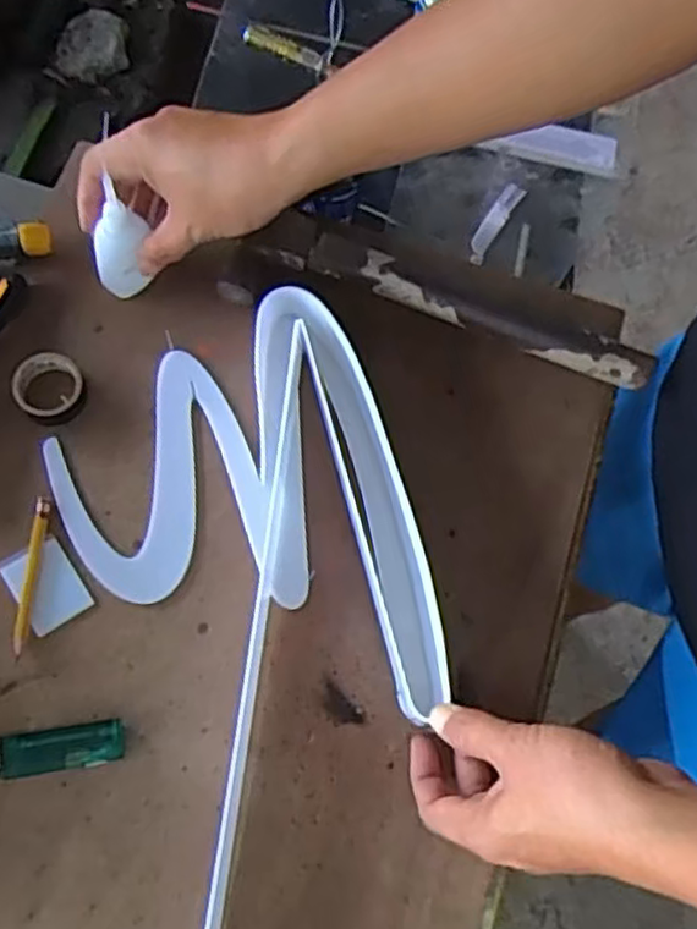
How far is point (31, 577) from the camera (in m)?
0.52
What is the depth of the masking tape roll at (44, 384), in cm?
55.1
